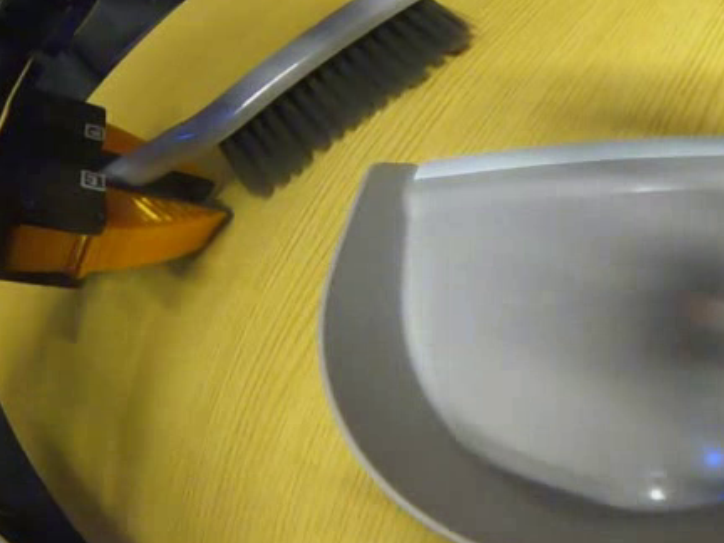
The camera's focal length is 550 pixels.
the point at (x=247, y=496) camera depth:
200 millimeters
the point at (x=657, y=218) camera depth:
155 millimeters
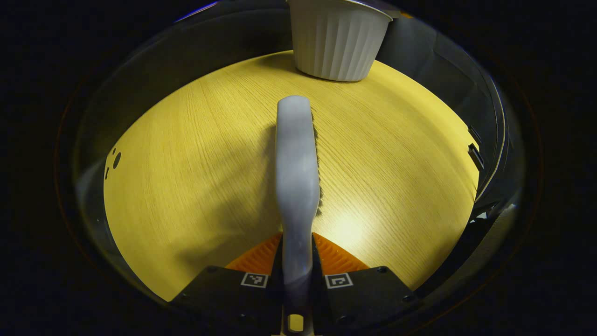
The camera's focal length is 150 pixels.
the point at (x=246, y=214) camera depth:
117 millimeters
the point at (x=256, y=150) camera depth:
140 millimeters
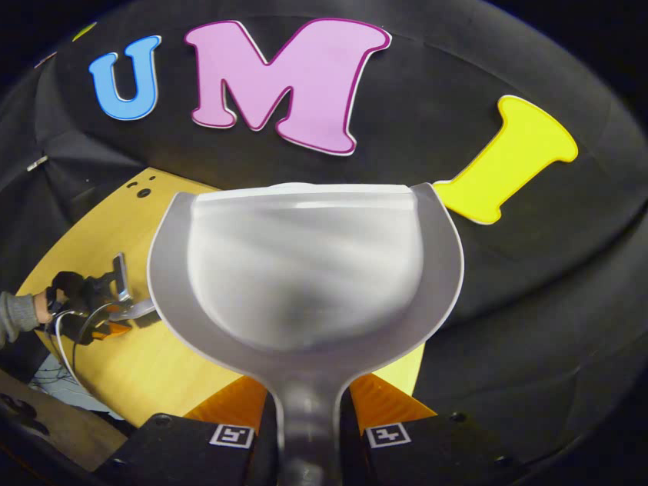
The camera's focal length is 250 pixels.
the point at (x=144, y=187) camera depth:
685 millimeters
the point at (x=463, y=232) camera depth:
456 millimeters
